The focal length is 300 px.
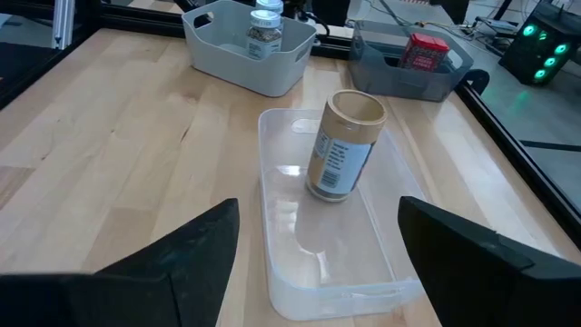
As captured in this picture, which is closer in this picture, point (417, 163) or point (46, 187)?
point (46, 187)

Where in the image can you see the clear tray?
(282,263)

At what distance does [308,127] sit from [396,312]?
0.21m

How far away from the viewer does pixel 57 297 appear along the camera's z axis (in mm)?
34

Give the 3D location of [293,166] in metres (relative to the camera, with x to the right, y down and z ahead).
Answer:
(0.004, 0.004, 0.374)

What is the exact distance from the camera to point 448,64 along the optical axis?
58.9 centimetres

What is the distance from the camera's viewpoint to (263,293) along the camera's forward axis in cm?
25.7

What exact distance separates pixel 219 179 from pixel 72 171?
0.16 m

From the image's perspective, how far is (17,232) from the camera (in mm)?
264

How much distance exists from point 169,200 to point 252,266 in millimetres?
115

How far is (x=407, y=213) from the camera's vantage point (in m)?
0.10

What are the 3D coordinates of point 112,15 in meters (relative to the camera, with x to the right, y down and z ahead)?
(-0.354, -0.293, 0.578)

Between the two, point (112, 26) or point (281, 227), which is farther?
point (112, 26)

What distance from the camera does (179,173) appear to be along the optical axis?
33.9 cm

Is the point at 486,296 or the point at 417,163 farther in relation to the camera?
the point at 417,163

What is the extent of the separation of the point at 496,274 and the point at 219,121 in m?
0.39

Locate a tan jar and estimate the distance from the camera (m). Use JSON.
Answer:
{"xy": [343, 144], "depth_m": 0.276}

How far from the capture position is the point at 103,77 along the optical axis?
45.2cm

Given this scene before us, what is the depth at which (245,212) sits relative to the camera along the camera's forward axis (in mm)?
315
